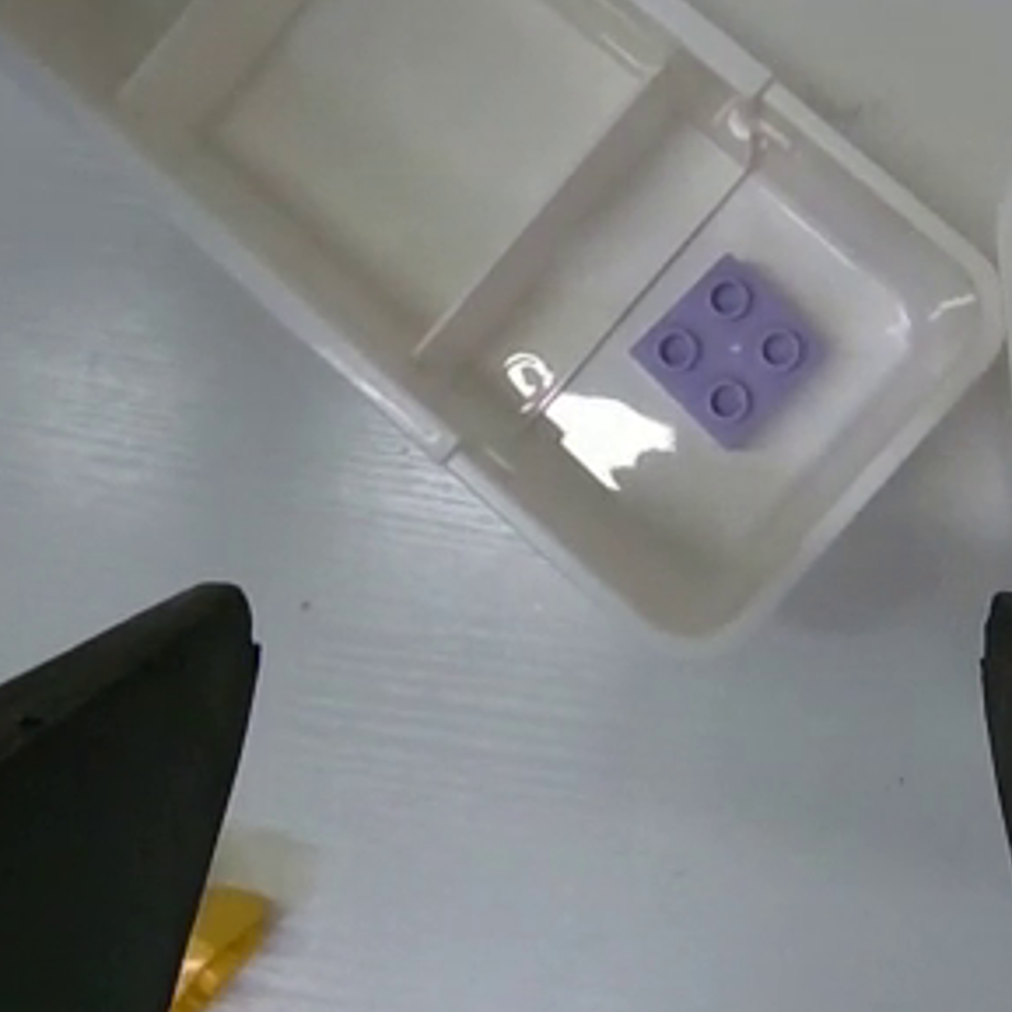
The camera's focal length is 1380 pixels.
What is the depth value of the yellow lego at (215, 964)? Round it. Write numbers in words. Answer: Thirty-two centimetres.
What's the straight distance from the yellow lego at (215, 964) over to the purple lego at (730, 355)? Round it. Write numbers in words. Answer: Eighteen centimetres.
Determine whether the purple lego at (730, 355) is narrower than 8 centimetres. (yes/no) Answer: Yes.
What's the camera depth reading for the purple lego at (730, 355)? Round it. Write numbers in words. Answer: Thirty-one centimetres.
